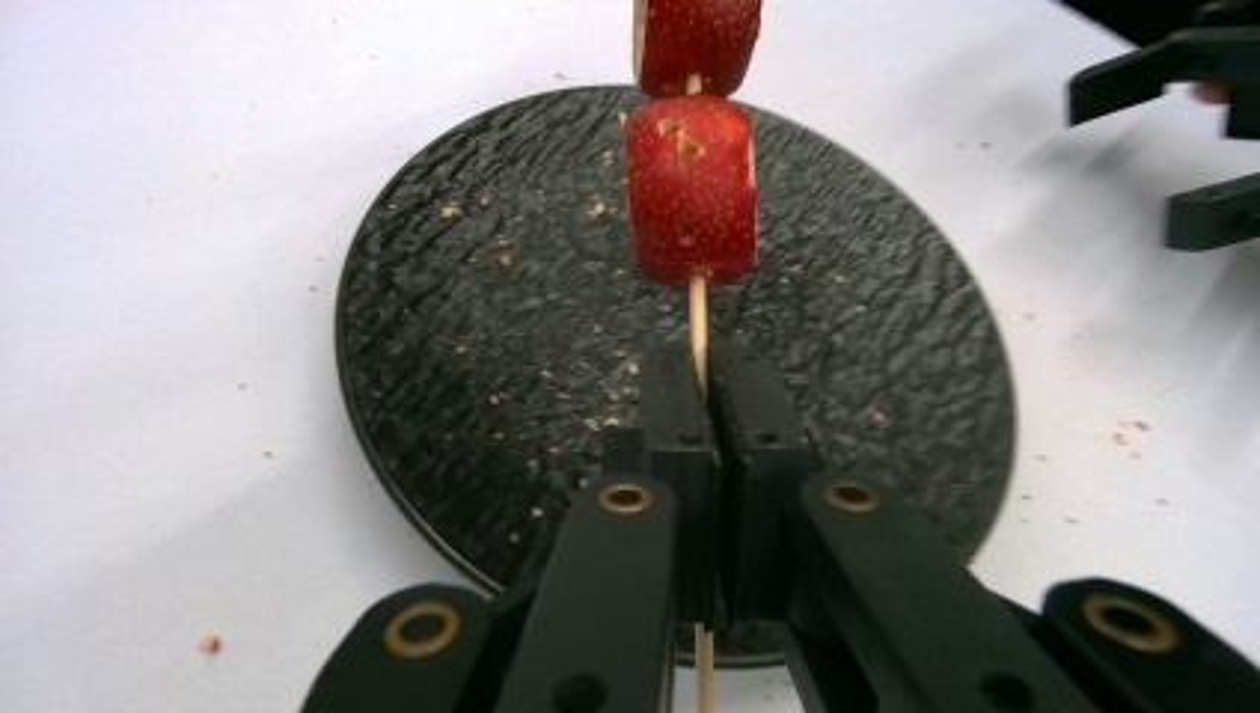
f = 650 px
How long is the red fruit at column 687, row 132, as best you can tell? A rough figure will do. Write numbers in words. Three centimetres.
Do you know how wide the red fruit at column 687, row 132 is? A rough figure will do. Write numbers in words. Two centimetres.
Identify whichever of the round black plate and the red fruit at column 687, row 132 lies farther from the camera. The round black plate.
